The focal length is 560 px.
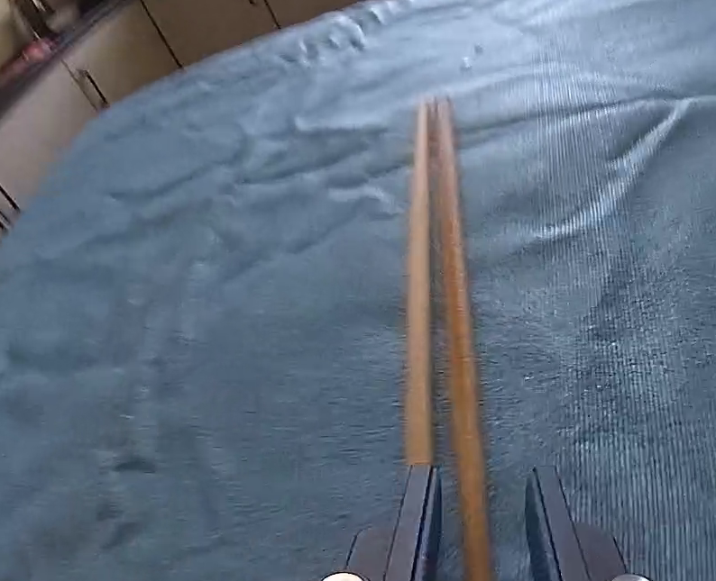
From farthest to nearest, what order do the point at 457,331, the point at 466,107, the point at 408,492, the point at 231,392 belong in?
the point at 466,107 → the point at 231,392 → the point at 457,331 → the point at 408,492

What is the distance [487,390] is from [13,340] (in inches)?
11.47

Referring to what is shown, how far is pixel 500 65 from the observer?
0.26 m

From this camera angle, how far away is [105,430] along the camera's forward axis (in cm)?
20.6

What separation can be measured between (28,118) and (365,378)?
4.074 ft

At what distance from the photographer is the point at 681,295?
140 millimetres

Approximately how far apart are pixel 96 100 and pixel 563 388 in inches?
55.95

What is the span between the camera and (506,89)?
0.24 meters

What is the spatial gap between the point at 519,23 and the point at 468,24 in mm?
34

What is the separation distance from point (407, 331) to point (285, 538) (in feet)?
0.24

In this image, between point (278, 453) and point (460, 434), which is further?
point (278, 453)

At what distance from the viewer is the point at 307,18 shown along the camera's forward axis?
1.35m

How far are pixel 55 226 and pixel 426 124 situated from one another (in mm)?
294

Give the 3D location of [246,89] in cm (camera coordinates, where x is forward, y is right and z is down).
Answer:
(37.4, -8.4, -14.3)

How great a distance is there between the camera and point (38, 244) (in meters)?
0.37

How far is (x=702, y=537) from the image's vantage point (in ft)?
0.32

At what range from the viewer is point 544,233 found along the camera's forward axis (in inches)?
6.92

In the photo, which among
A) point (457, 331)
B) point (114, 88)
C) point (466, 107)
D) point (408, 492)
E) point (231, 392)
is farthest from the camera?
point (114, 88)

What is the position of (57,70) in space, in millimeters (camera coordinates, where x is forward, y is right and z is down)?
(1119, -748, -528)

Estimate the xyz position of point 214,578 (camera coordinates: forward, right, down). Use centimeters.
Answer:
(14.4, -4.6, 8.2)

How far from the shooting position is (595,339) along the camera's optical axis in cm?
14.3

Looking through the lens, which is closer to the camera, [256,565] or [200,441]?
[256,565]

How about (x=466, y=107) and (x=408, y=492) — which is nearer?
(x=408, y=492)
